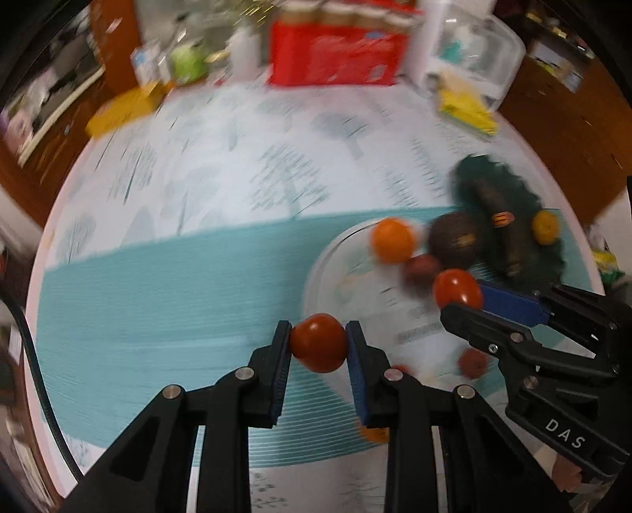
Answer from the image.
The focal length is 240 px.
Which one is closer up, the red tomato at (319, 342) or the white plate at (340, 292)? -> red tomato
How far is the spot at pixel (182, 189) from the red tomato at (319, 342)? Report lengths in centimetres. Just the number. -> 25.2
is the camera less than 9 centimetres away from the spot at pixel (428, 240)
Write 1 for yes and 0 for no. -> 0
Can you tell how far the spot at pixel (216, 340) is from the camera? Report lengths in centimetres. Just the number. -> 18.6
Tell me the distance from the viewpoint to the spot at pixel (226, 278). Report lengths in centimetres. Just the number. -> 20.9
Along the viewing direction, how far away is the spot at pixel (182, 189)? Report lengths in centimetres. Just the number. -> 25.0
